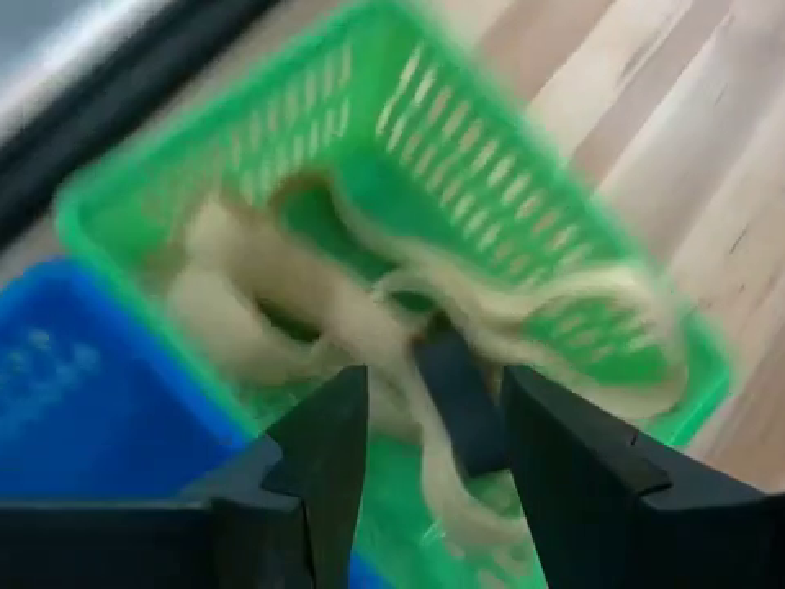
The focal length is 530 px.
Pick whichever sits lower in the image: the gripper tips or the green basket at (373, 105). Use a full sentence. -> In the image, the gripper tips appear lower than the green basket at (373, 105).
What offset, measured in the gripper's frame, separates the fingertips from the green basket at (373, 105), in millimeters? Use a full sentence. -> In the tool frame, the green basket at (373, 105) is offset from the fingertips by 17 millimetres left, 56 millimetres up and 102 millimetres forward.
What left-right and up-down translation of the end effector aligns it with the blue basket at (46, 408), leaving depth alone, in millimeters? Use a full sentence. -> In the wrist camera view, aligning the jaws with the blue basket at (46, 408) takes a move of 113 millimetres left and 29 millimetres down.
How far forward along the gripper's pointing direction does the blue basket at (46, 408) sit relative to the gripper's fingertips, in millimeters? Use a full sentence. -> To be level with the blue basket at (46, 408), the gripper must still advance 39 millimetres.
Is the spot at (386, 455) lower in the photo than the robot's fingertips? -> Yes.
